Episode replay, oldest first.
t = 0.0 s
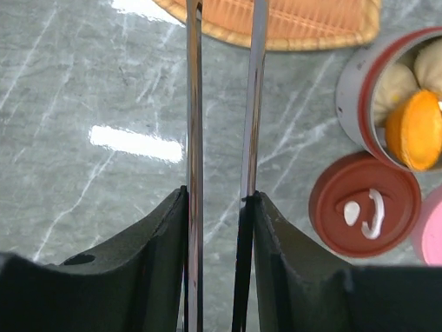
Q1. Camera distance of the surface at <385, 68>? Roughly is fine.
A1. 24 centimeters.

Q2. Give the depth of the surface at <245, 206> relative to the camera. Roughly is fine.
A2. It's about 14 centimeters away.

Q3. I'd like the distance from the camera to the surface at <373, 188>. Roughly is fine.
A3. Depth: 33 centimeters.

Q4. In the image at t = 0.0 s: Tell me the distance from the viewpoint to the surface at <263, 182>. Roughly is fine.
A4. About 35 centimeters.

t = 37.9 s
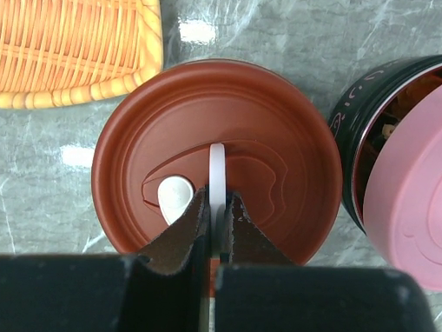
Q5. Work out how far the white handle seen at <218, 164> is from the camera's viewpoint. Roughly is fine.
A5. That's 13 centimeters.

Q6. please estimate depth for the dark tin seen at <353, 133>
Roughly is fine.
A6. I'd estimate 18 centimeters.

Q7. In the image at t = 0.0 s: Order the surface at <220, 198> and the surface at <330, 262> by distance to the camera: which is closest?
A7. That would be the surface at <330, 262>.

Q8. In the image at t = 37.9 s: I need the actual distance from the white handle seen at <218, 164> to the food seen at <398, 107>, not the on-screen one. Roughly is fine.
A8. It's about 10 centimeters.

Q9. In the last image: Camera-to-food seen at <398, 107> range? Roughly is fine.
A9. Maybe 17 centimeters.

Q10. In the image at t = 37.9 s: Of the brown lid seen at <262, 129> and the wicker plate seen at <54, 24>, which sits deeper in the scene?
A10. The wicker plate is more distant.

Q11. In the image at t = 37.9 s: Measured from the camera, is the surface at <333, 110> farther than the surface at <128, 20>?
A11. yes

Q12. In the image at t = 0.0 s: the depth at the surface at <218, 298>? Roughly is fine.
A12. Its depth is about 39 centimeters.

